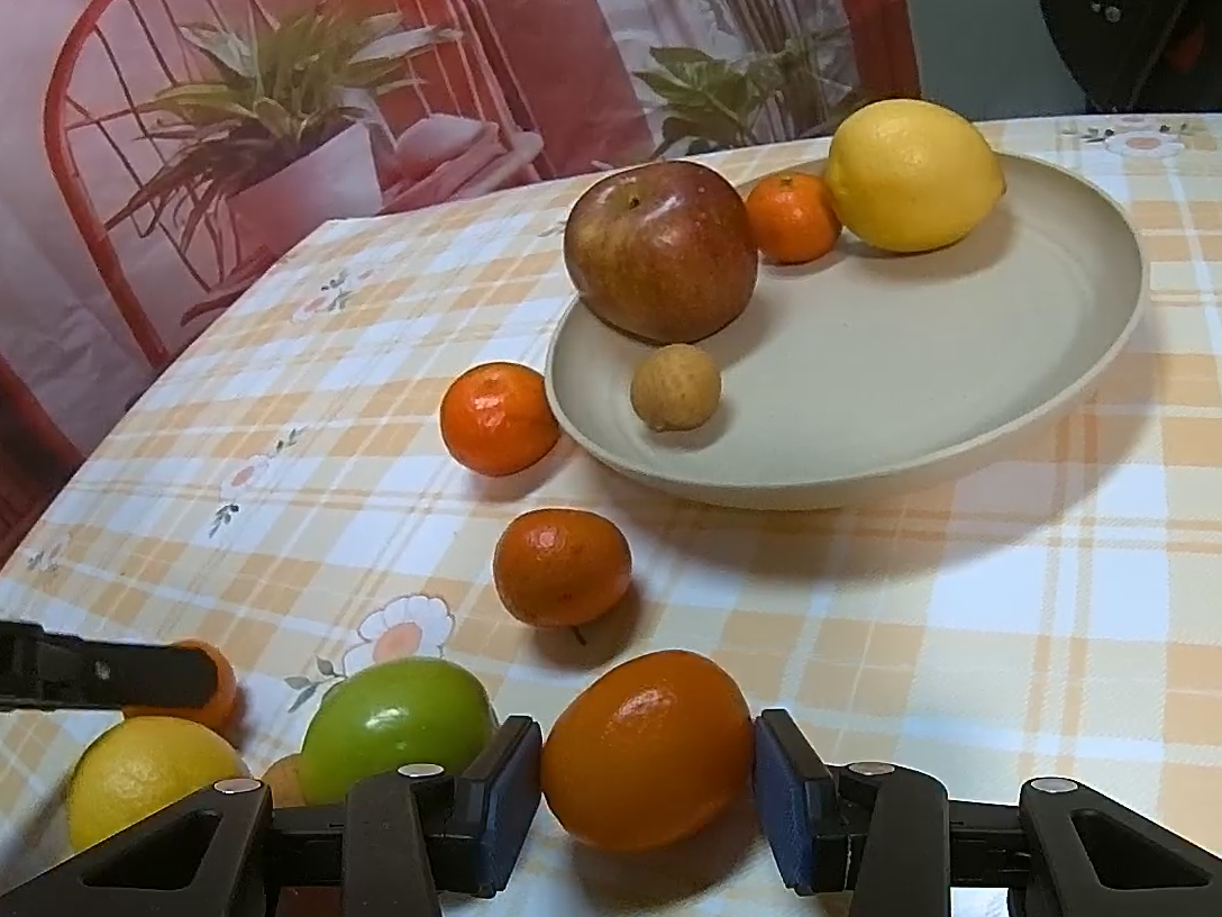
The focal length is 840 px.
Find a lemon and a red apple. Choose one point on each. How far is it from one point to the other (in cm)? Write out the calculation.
Lemon: pixel (912, 173), depth ~ 24.9 cm
Red apple: pixel (663, 255), depth ~ 25.4 cm
Offset in the image plane ~ 8.8 cm
Depth offset = 25.4 - 24.9 = 0.5 cm
Distance = sqrt(offset in the image plane**2 + depth offset**2) = sqrt(8.8**2 + 0.5**2) = 8.8 cm
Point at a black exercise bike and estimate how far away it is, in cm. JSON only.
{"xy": [1163, 11], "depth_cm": 85.6}
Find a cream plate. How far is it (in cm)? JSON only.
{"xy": [875, 371], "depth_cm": 24.9}
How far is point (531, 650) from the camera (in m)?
0.226
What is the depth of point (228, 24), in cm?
54.6
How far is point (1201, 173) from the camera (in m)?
0.269
